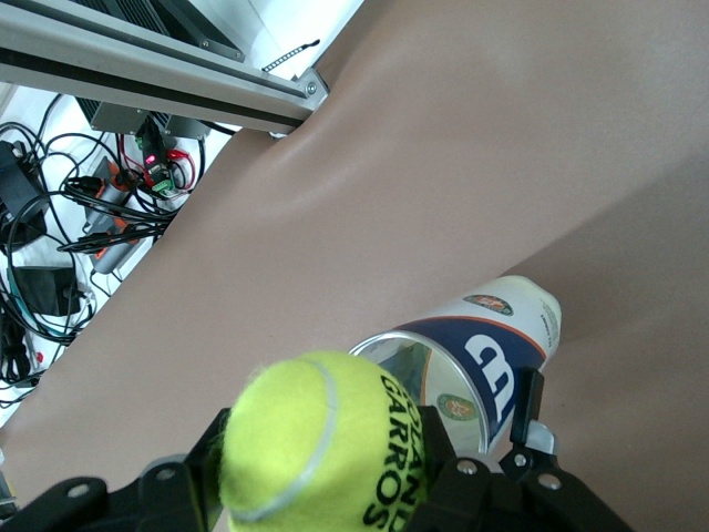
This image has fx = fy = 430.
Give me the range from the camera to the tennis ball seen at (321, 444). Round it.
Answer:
It's about 11cm away.
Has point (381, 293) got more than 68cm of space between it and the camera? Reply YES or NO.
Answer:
NO.
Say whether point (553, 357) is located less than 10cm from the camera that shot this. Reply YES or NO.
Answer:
NO.
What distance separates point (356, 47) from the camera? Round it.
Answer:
I'd say 40cm.
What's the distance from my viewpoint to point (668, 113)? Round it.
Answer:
About 29cm.
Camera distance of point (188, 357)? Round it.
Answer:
58cm.
